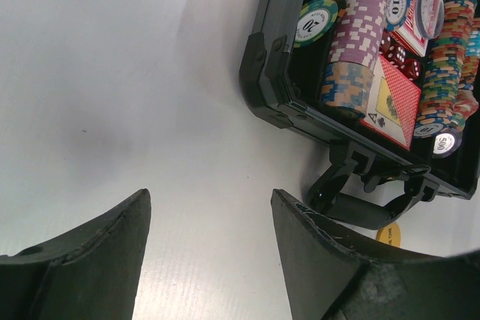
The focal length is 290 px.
<question>Suppose you drive the end effector forward by 3 centimeters. Would you still come up short of the yellow disc? Answer yes or no.</question>
<answer>Yes.</answer>
<question>so is the yellow disc left of the tool tip or what
Answer yes or no.</question>
<answer>No.</answer>
